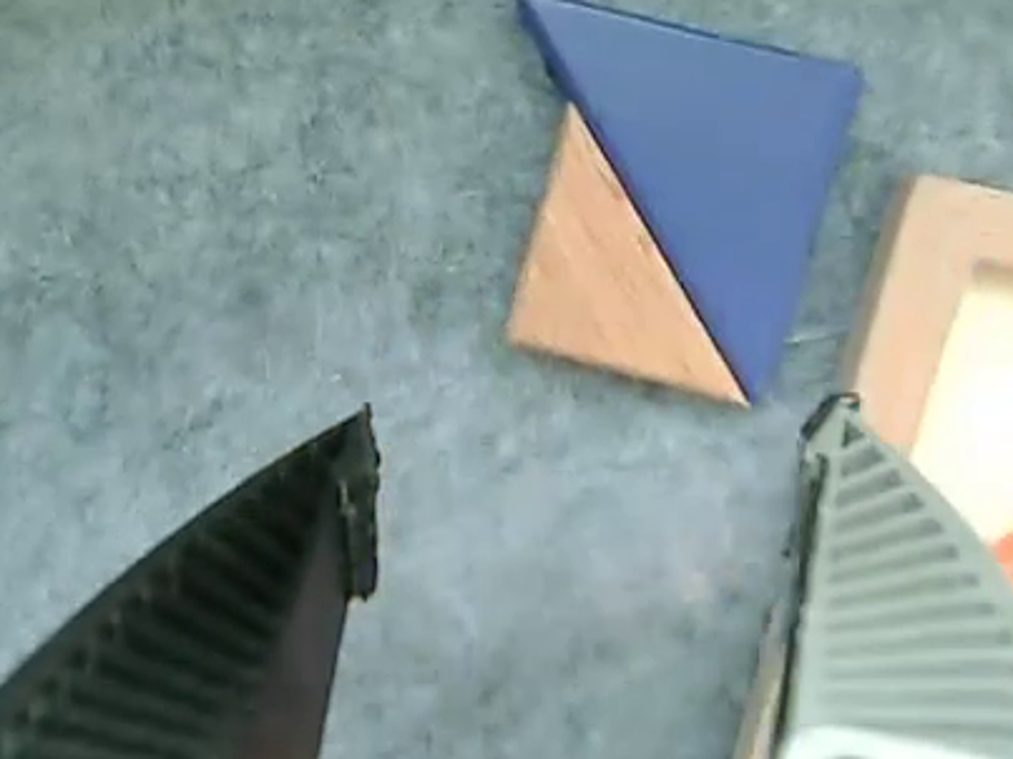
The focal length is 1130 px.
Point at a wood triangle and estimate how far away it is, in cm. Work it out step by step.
Position in the image: (602, 300)
Edges: (514, 342), (661, 255)
Size in pixels = √((661 - 514)² + (342 - 255)²) = 171 px
Real size ≈ 2.3 cm
Distance from the camera = focal length · real size / size in pixels = 1130 · 2.3 / 171 = 15.2 cm
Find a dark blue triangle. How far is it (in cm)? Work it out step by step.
Position in the image: (720, 131)
Edges: (634, 201), (853, 68)
Size in pixels = √((853 - 634)² + (201 - 68)²) = 256 px
Real size ≈ 3.3 cm
Distance from the camera = focal length · real size / size in pixels = 1130 · 3.3 / 256 = 14.6 cm
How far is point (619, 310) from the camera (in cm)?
15.4
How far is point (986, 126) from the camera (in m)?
0.154
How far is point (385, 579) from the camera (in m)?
0.172
